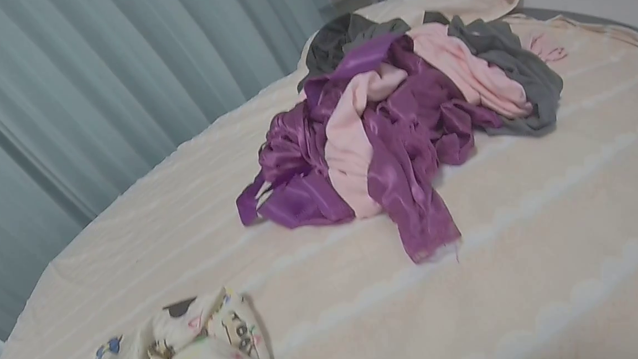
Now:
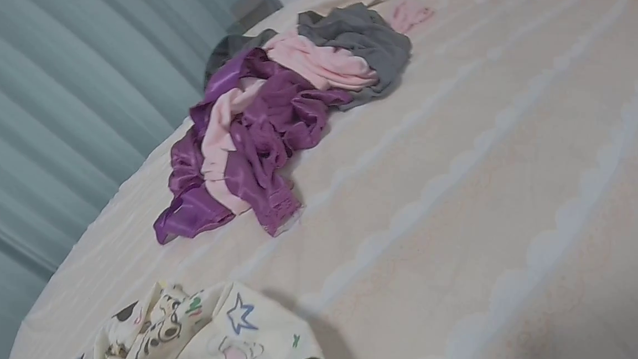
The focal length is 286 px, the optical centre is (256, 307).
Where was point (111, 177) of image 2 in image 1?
[169, 134]
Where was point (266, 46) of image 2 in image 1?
[410, 37]
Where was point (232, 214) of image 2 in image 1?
[353, 215]
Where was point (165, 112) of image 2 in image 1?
[241, 80]
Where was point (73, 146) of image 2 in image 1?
[138, 95]
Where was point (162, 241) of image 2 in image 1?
[246, 222]
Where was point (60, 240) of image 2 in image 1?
[103, 188]
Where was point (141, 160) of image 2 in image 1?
[206, 124]
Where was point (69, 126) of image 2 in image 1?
[137, 74]
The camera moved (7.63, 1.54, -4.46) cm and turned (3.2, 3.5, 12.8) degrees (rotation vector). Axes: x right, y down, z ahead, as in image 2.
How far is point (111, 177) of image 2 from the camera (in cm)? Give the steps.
In image 1: (169, 134)
Lens distortion: too large to triangulate
Depth by eye ≈ 127.7 cm
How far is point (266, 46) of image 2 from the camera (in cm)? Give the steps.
In image 1: (410, 37)
Lens distortion: too large to triangulate
Depth by eye ≈ 29.0 cm
